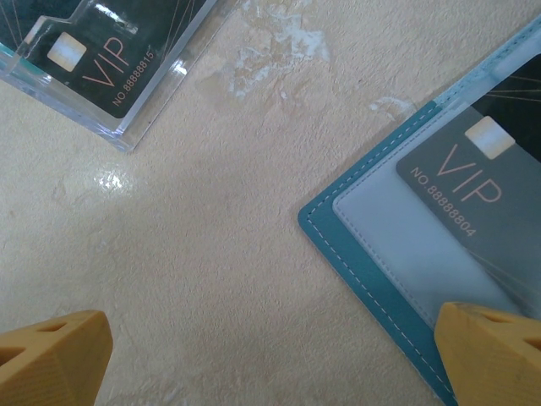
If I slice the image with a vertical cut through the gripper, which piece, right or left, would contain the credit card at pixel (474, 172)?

right

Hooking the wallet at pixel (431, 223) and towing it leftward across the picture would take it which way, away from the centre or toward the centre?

toward the centre

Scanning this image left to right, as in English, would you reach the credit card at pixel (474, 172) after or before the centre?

after

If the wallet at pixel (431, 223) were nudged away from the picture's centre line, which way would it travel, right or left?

right

